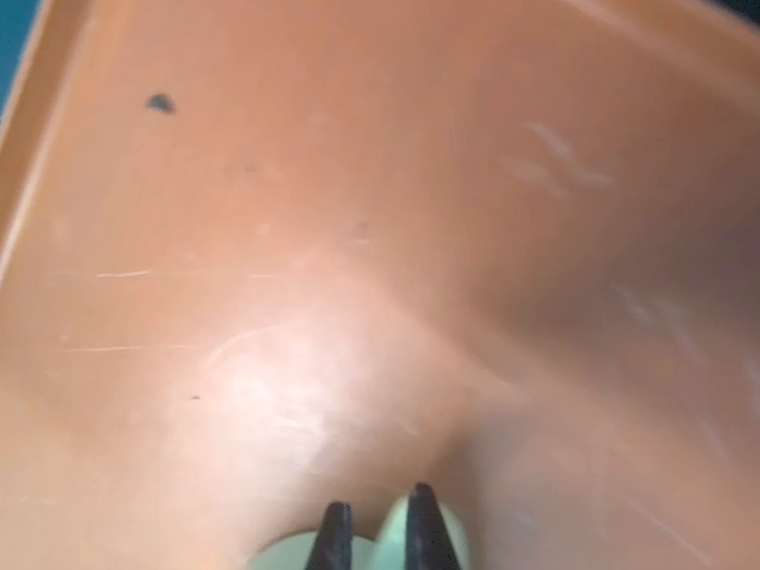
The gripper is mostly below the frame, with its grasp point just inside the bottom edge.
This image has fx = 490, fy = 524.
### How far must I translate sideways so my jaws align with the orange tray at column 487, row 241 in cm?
right by 3.5

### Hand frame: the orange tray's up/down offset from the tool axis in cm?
up by 3.3

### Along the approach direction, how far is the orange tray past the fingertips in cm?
5.5

